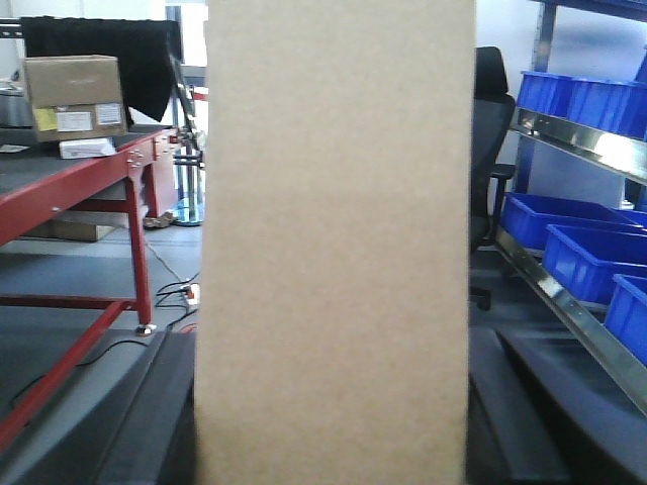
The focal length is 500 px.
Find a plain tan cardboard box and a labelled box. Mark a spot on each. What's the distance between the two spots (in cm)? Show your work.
Plain tan cardboard box: pixel (338, 243), depth: about 8.0 cm
Labelled box: pixel (74, 96), depth: about 165.8 cm
Offset in the image plane: about 92.2 cm
Depth offset = 165.8 - 8.0 = 157.8 cm
Straight-line distance = sqrt(offset in the image plane^2 + depth offset^2) = sqrt(92.2^2 + 157.8^2) = 182.8 cm
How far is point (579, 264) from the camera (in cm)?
175.1
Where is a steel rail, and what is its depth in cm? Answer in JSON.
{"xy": [551, 293], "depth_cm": 187.3}
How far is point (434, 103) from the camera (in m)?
0.08
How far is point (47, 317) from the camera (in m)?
2.24
